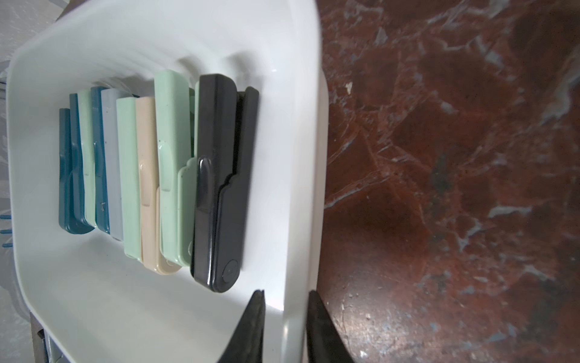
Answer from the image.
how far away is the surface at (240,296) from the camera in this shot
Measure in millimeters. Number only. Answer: 171
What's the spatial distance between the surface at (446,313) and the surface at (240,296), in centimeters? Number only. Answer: 14.0
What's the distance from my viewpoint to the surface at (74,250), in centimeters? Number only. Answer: 26.7
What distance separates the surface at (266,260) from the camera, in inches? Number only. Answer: 6.2
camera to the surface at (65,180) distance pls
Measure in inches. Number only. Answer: 9.5
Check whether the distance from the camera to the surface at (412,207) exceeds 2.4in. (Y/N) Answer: Y
